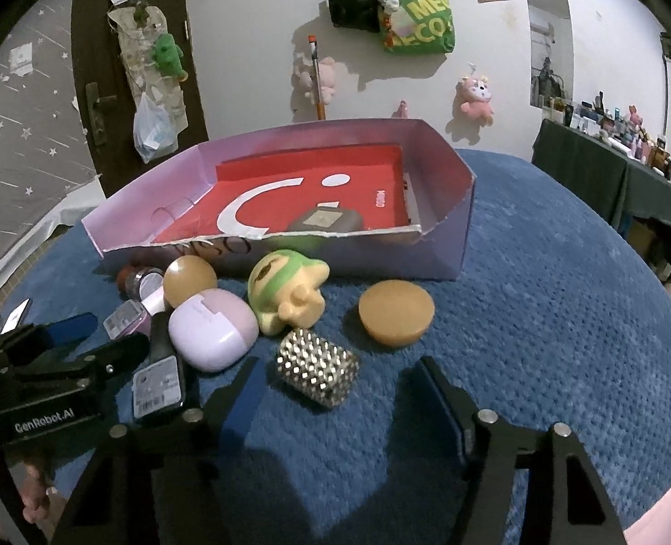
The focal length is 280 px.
Q: Is the spot at pixel x=336, y=87 further away from the camera than the green-and-yellow figurine seen at x=288, y=293?
A: yes
Q: Is the studded silver cylinder seen at x=317, y=367 further away from the camera than the shallow box seen at x=451, y=252?
A: no
Q: Is the dark bottle seen at x=161, y=379 further away from the camera than the blue textured cloth seen at x=541, y=293?
A: no
Q: Is the spot at pixel x=537, y=268 further away from the camera than the lilac earbud case seen at x=213, y=327?
A: yes
Q: Is the spot at pixel x=434, y=150 further away from the camera than the spot at pixel x=529, y=352?
A: yes
Q: Is the spot at pixel x=182, y=110 further away from the camera than the tan disc seen at x=396, y=311?
A: yes
